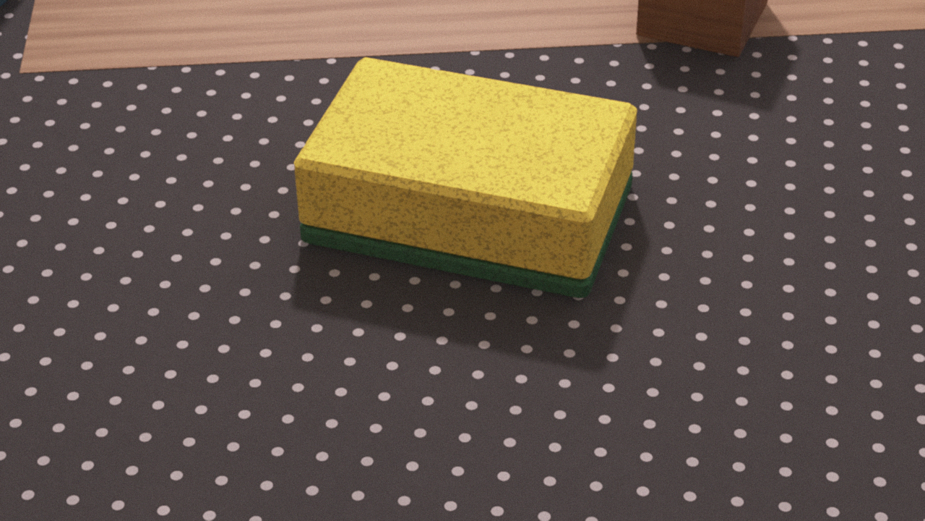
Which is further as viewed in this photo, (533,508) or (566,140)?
(566,140)

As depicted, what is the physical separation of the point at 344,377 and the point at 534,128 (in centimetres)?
9.1

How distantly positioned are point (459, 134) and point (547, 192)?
0.035 metres

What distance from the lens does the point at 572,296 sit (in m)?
0.474

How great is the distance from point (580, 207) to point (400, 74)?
0.261ft

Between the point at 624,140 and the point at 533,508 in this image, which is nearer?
the point at 533,508

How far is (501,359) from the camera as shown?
0.457 meters

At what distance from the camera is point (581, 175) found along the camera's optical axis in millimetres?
468

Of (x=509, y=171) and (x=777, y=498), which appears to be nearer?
(x=777, y=498)

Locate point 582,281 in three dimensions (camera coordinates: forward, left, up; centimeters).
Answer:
(47.1, -3.3, -0.6)

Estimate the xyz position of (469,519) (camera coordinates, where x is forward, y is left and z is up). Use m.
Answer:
(0.415, -0.002, -0.062)

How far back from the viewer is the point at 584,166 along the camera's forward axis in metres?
0.471

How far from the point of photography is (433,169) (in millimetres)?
471

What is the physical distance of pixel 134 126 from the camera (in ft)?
1.764

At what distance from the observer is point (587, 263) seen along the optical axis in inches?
18.34

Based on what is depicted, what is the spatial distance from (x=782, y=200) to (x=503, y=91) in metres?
0.088

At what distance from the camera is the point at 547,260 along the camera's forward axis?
468 millimetres
